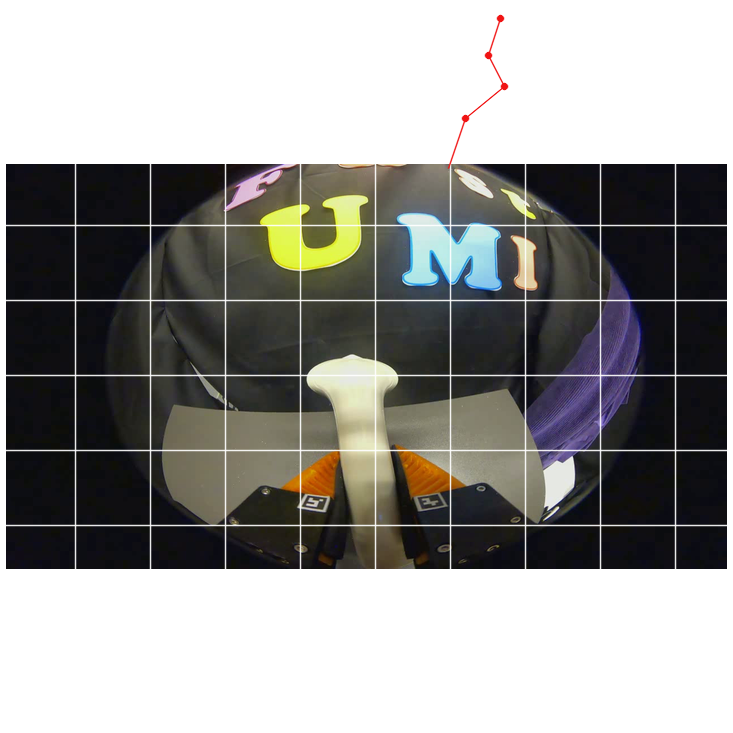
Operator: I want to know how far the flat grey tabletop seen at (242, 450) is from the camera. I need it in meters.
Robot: about 0.153 meters
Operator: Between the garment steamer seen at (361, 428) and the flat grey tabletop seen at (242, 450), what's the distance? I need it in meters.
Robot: about 0.150 meters
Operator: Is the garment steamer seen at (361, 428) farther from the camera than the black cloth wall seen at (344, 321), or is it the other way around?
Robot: the black cloth wall
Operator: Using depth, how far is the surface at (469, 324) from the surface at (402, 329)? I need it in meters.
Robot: about 0.249 meters
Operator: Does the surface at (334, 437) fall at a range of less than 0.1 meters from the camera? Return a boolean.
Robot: false
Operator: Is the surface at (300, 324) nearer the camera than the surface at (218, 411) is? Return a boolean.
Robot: false
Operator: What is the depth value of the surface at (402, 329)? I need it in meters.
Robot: about 0.599 meters
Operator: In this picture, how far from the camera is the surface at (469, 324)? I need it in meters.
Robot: about 0.573 meters
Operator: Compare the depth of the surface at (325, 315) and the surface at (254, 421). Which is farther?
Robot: the surface at (325, 315)
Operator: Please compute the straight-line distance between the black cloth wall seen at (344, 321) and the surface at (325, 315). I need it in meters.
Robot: about 0.065 meters
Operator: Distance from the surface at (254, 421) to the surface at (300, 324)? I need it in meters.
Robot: about 0.445 meters
